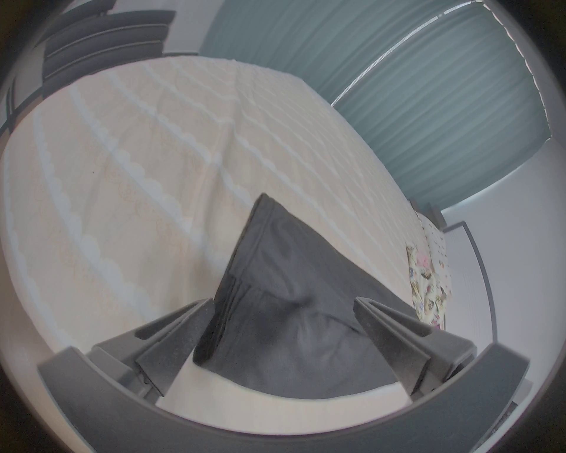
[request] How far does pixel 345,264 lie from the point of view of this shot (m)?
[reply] About 0.22 m.
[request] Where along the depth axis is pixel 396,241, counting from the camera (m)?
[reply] About 0.45 m.
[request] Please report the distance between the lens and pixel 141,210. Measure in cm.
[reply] About 10 cm.
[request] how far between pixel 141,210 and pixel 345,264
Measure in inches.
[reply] About 10 in.
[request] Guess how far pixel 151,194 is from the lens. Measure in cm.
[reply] About 11 cm.
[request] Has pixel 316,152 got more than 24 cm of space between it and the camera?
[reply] Yes.
